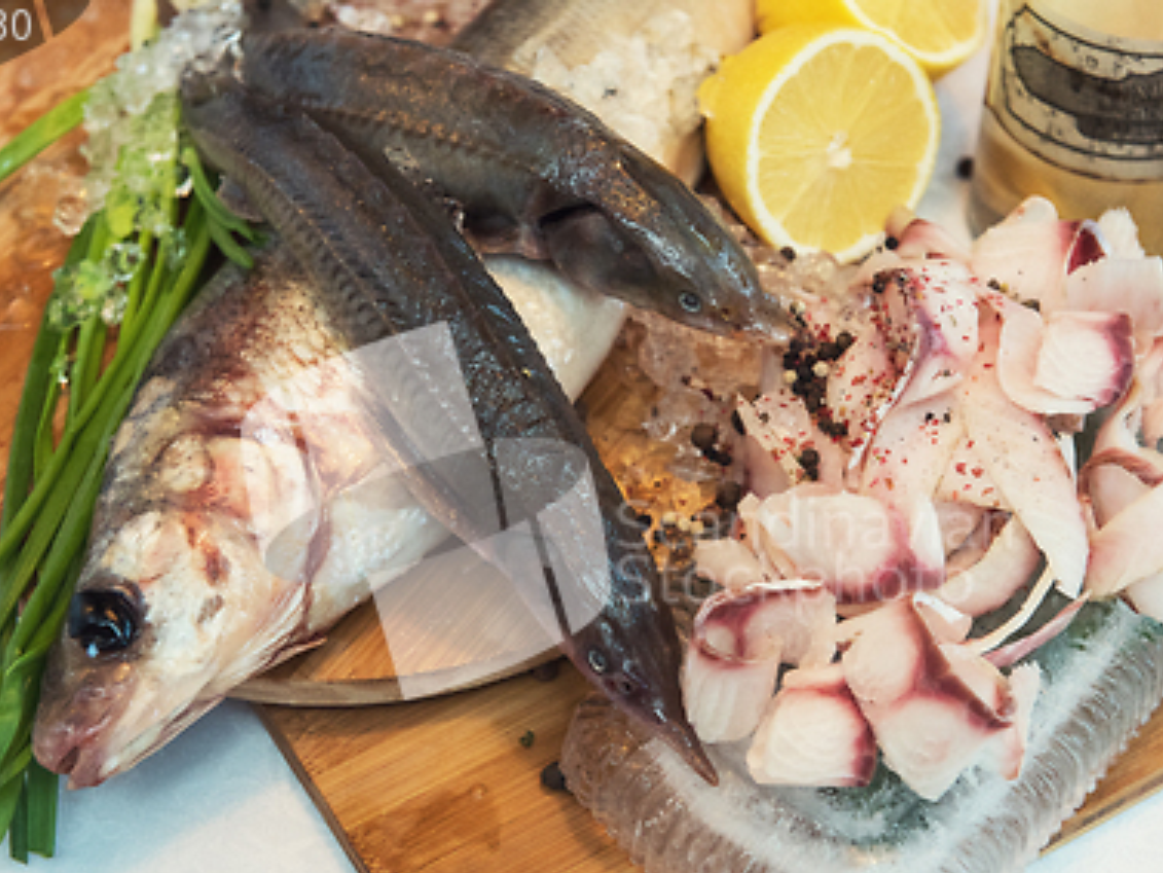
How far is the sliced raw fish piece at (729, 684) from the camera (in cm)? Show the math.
Endpoints: (700, 642), (700, 740)
Real size: about 2.4 cm
Size in the image = 740 - 642 = 98 px
Focal length: about 2180 px
Distance from the camera = focal length * real size / size in the image = 2180 * 2.4 / 98 = 53.4 cm
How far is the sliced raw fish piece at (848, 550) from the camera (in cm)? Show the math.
Endpoints: (763, 542), (941, 542)
Real size: about 4.5 cm
Size in the image = 941 - 763 = 178 px
Distance from the camera = focal length * real size / size in the image = 2180 * 4.5 / 178 = 55.1 cm
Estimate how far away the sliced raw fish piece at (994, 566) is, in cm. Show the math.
Endpoints: (1031, 536), (958, 609)
Real size: about 2.6 cm
Size in the image = sqrt((1031 - 958)^2 + (609 - 536)^2) = 103 px
Distance from the camera = focal length * real size / size in the image = 2180 * 2.6 / 103 = 55.0 cm
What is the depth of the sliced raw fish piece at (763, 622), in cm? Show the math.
Endpoints: (696, 614), (834, 625)
Real size: about 3.4 cm
Size in the image = sqrt((834 - 696)^2 + (625 - 614)^2) = 138 px
Distance from the camera = focal length * real size / size in the image = 2180 * 3.4 / 138 = 53.7 cm
